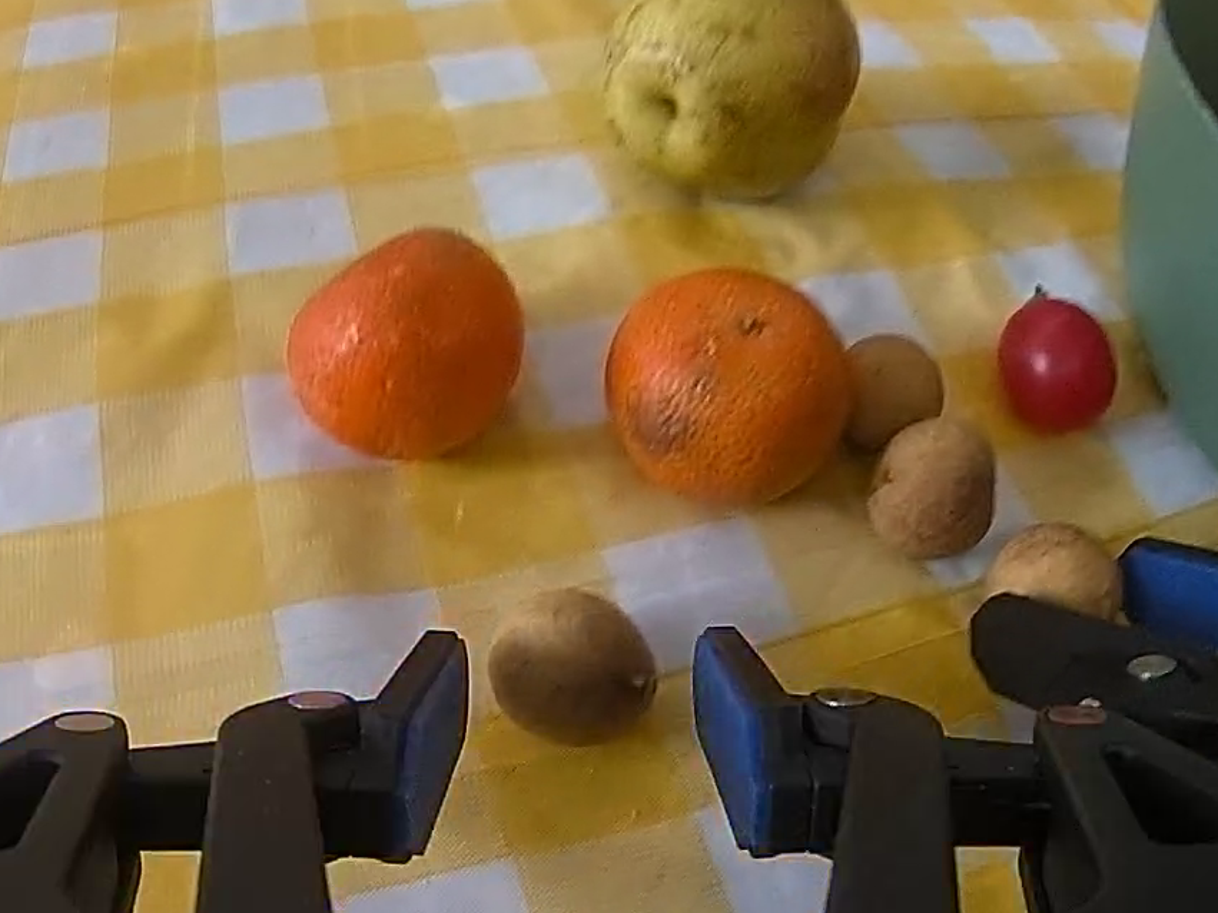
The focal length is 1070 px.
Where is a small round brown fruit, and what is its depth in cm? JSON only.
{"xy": [571, 669], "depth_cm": 16.1}
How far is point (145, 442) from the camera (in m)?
0.206
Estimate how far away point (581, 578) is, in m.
0.196
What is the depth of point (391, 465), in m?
0.208
